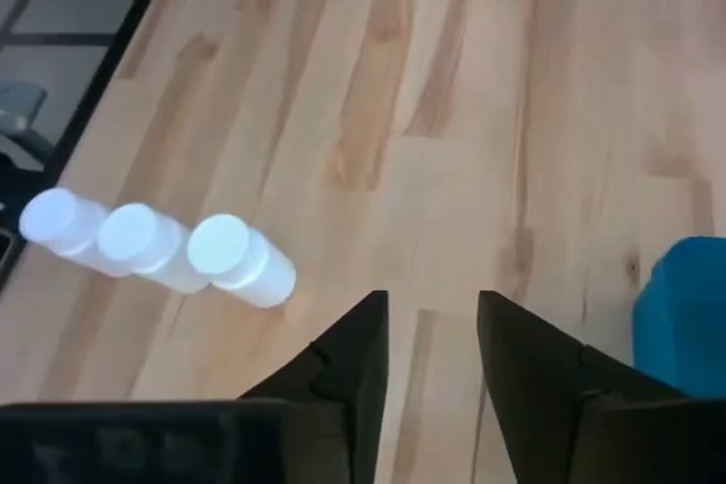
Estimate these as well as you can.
Relative to the jaws, the side-to-side position of the bottle at pixel (234, 254) is 10.1 centimetres to the left.
To be in line with the round white cap at pixel (61, 217), the fingertips should slide 21.7 centimetres to the left.
For the fingertips to be even with the bottle at pixel (234, 254), the arm must advance 12.2 centimetres.
